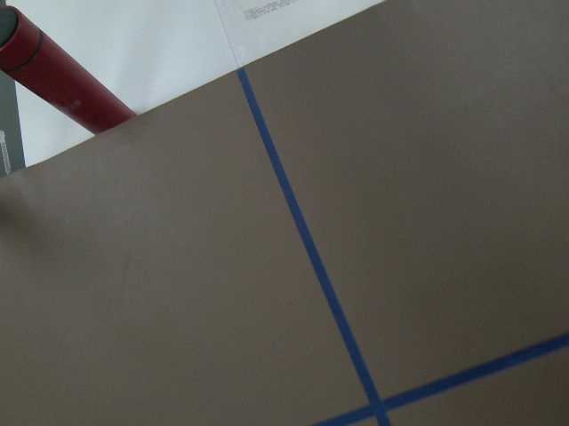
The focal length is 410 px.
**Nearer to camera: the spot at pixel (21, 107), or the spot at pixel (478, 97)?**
spot at pixel (478, 97)

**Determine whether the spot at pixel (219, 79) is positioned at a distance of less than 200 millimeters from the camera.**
No.

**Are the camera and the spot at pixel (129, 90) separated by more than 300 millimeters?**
Yes.

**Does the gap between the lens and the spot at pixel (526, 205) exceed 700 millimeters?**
No.

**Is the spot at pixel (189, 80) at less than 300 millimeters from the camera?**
No.

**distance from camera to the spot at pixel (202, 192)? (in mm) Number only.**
445

